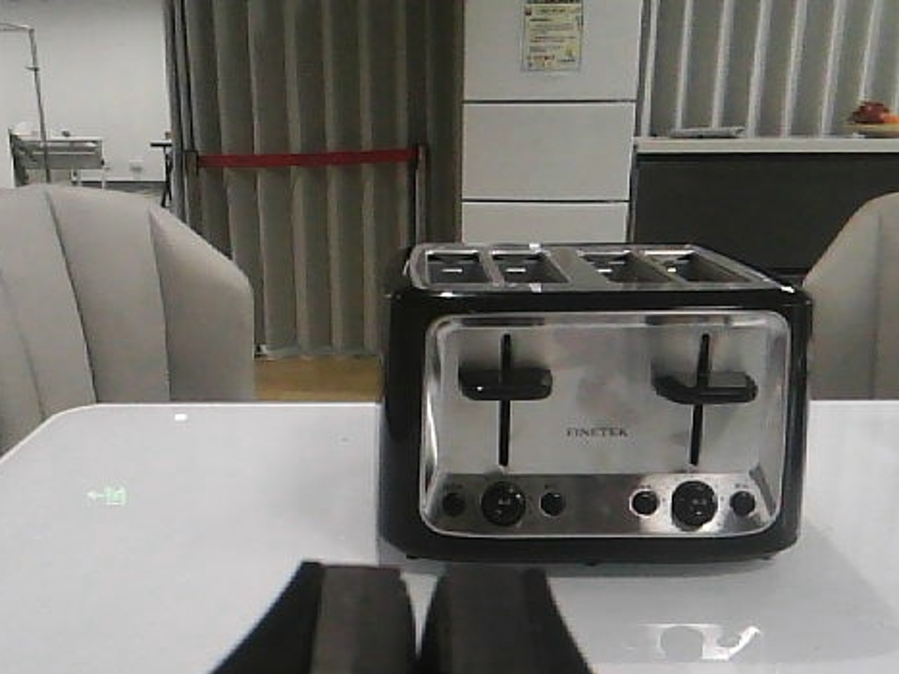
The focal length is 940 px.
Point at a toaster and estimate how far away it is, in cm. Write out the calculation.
Pixel: (595, 403)
Edge pixels: (382, 405), (807, 405)
Size in pixels = 807 − 382 = 425 px
Real size ≈ 25.4 cm
Distance from the camera = focal length × real size / size in pixels = 940 × 25.4 / 425 = 56.2 cm
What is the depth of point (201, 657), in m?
0.50
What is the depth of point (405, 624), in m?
0.10
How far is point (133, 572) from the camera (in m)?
0.59
